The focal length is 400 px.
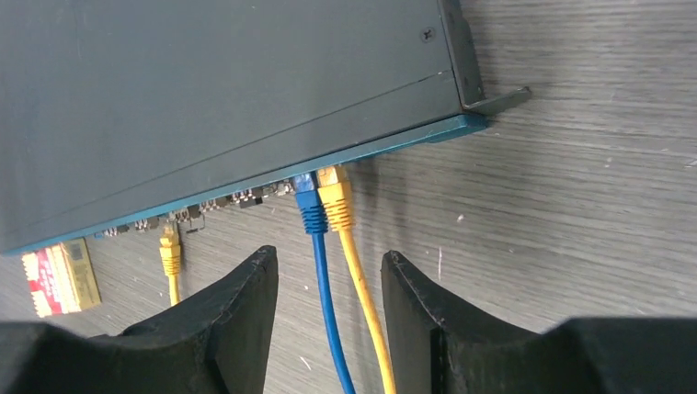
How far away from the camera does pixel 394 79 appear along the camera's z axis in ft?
0.492

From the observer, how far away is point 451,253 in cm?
19.2

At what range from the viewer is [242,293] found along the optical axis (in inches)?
3.77

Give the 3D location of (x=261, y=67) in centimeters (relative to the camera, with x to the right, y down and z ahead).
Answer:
(-3.9, -5.8, 18.0)

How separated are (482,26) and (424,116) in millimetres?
59

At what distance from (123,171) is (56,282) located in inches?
7.92

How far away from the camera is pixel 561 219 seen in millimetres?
167

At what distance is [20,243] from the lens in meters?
0.333

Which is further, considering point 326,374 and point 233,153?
point 326,374

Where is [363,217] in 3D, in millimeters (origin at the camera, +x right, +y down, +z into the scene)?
(8, 11, 213)

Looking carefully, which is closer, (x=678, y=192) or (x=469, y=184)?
(x=678, y=192)

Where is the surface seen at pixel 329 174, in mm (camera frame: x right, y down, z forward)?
(-9, -10, 182)

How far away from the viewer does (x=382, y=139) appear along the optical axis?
0.156m

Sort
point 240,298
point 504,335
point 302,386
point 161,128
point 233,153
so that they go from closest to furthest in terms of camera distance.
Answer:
point 504,335 < point 240,298 < point 233,153 < point 161,128 < point 302,386

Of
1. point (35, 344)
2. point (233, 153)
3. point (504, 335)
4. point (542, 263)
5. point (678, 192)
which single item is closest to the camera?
point (35, 344)

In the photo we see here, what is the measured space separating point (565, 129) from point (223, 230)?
20.8 cm

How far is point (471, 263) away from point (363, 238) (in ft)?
0.187

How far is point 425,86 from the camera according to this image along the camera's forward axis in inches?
5.70

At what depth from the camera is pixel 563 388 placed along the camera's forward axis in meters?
0.037

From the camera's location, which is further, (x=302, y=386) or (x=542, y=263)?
(x=302, y=386)

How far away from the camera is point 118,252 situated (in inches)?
13.25

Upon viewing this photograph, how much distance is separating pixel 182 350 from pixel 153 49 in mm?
206

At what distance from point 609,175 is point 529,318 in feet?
0.227
